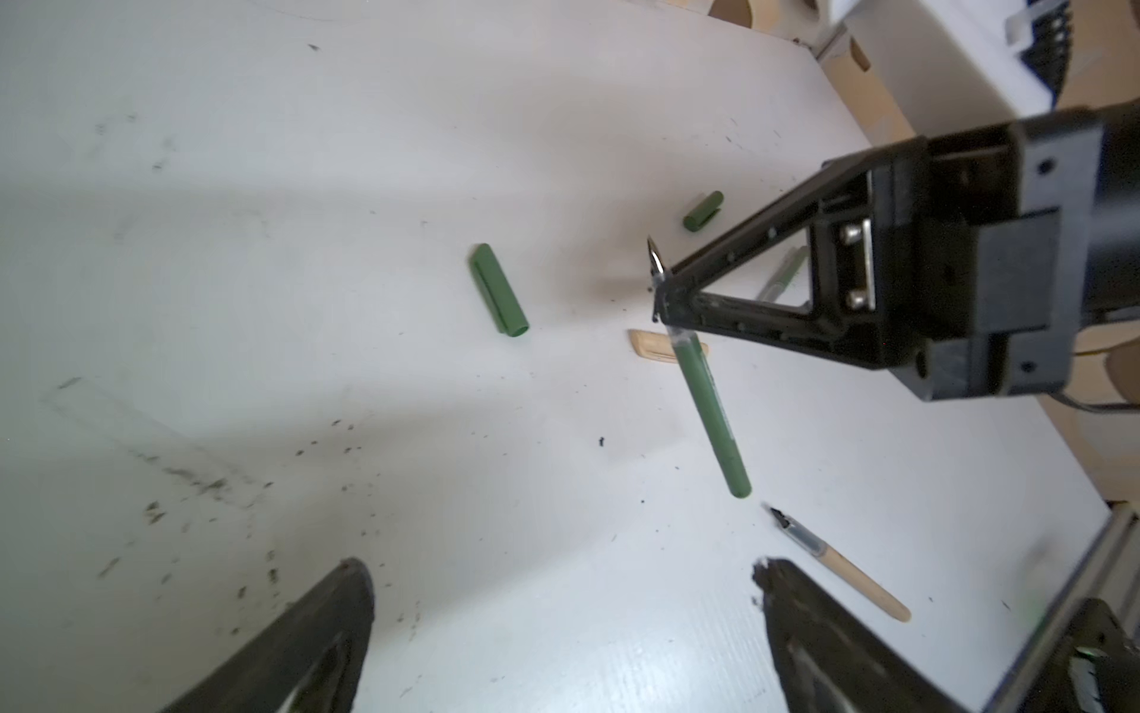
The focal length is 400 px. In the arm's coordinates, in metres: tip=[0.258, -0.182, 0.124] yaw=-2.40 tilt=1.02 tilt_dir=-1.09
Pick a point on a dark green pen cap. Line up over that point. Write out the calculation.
Dark green pen cap: at (493, 283)
Going straight down, the gripper lands at: (470, 587)
Error right in the picture: about -0.006 m (measured parallel to the ground, though from here the point appears right of the landing spot)
Error up in the picture: about 0.151 m
Picture right, in the arm's axes = (cos(yaw), sin(yaw)) = (cos(-2.40), sin(-2.40)) = (-0.737, -0.675)
Picture up, in the arm's axes = (-sin(yaw), cos(yaw)) = (0.675, -0.737)
Move = error right * picture right + error up * picture up = -0.006 * (-0.737, -0.675) + 0.151 * (0.675, -0.737) = (0.106, -0.107) m
Goal = tip + move = (0.258, -0.182) + (0.106, -0.107) = (0.364, -0.289) m
Length of the move = sqrt(0.106^2 + (-0.107)^2) = 0.151 m
Lined up before moving (within 0.02 m)? 0.151 >= 0.02, so no
